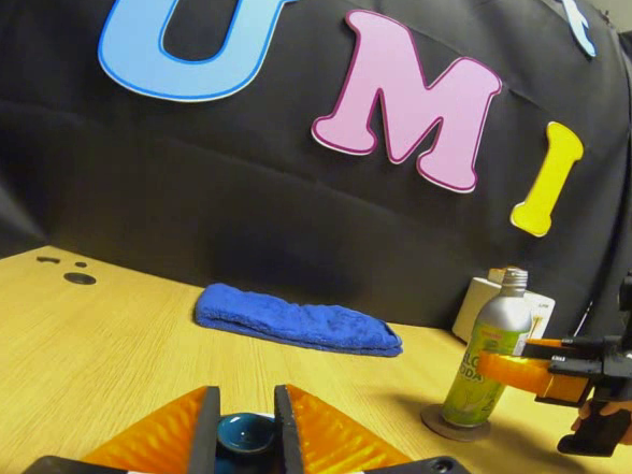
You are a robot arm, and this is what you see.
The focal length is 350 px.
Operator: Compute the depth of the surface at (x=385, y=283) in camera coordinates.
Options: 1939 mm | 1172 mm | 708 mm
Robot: 708 mm
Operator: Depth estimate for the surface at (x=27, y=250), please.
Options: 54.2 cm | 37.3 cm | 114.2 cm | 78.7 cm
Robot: 54.2 cm
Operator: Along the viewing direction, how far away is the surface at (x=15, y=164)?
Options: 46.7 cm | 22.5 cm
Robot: 46.7 cm
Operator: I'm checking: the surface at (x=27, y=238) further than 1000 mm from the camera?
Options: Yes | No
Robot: No
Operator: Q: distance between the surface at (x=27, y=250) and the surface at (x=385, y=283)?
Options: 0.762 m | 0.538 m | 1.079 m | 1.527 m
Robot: 0.762 m
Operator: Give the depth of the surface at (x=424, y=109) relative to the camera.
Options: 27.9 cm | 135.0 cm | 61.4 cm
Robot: 61.4 cm
